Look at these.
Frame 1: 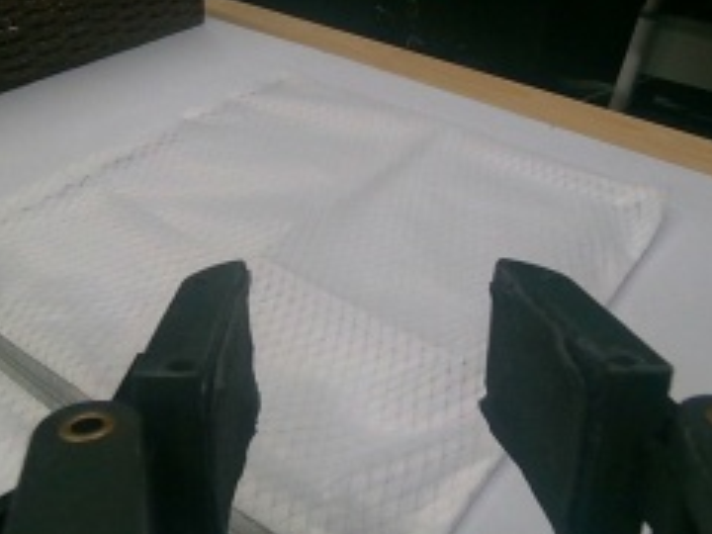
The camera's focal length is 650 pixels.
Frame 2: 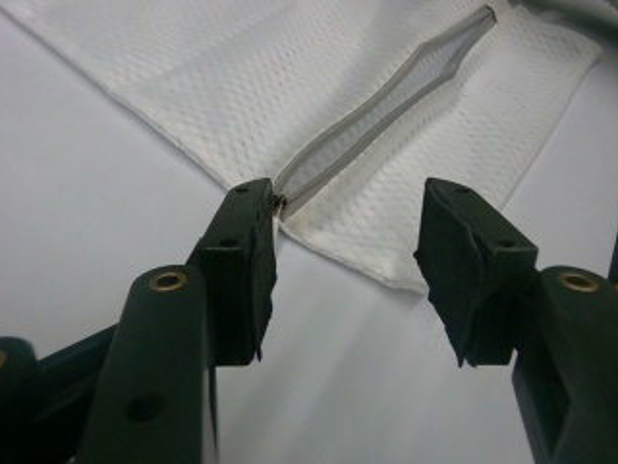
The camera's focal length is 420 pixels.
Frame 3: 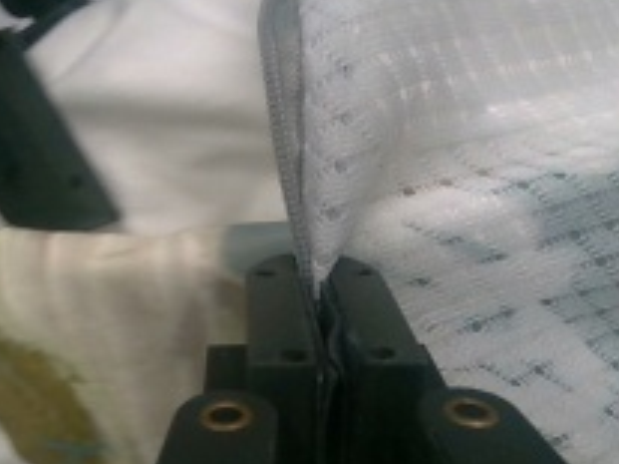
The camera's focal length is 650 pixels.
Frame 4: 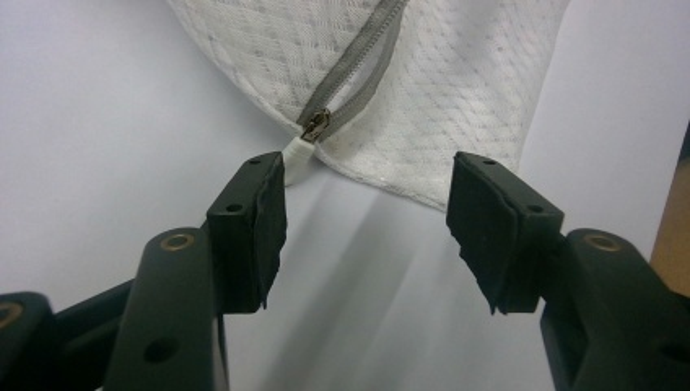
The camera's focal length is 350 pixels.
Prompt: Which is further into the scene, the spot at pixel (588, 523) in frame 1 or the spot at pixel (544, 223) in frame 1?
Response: The spot at pixel (544, 223) in frame 1.

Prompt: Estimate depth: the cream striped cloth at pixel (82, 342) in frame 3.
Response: About 5.1 inches.

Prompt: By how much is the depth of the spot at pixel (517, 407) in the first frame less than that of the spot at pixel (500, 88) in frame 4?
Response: 2.3 inches.

